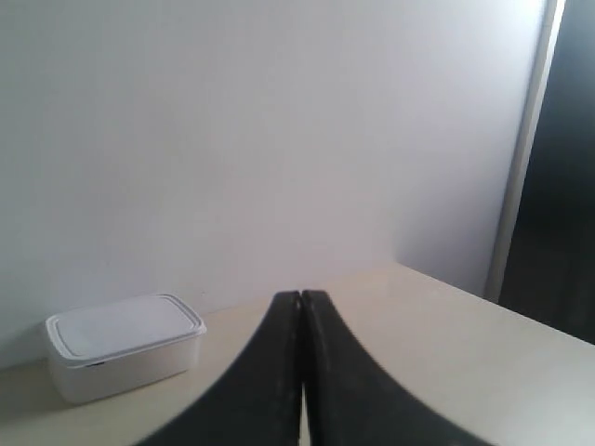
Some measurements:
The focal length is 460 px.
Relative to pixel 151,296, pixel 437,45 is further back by 0.26 m.
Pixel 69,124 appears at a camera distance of 0.58 m.
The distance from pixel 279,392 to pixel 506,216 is 1.39 m.
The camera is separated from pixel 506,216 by 1.32 m.
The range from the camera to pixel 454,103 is 1.05 m.
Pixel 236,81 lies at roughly 0.71 m from the camera.
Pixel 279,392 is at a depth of 0.07 m.
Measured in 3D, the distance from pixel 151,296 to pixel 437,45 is 0.75 m.
